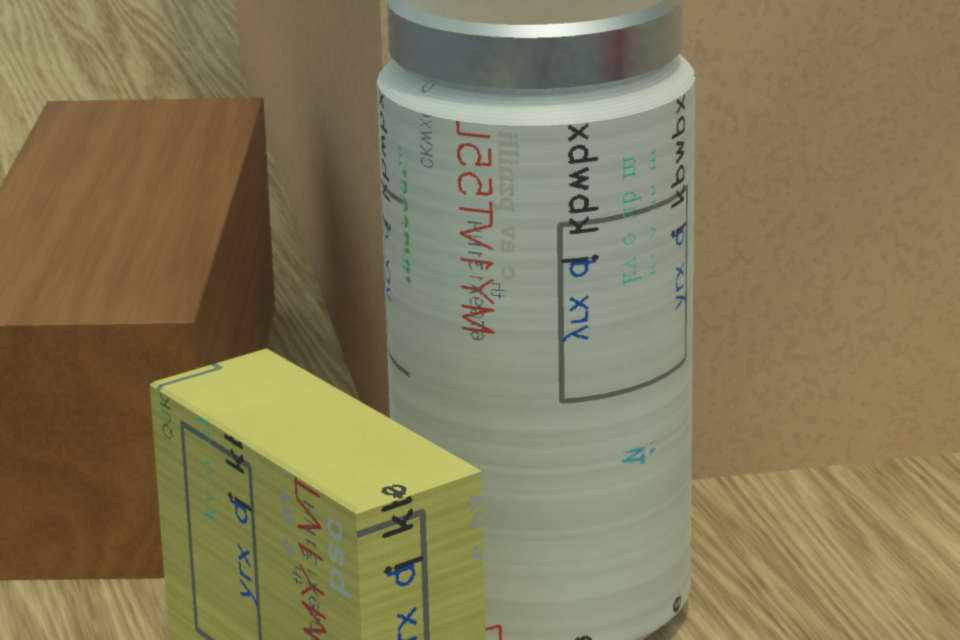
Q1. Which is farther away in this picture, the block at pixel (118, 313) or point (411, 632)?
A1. block at pixel (118, 313)

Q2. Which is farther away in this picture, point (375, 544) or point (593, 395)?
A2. point (593, 395)

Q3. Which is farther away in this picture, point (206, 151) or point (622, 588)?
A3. point (206, 151)

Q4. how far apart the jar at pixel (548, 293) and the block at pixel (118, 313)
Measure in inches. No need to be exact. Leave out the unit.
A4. 5

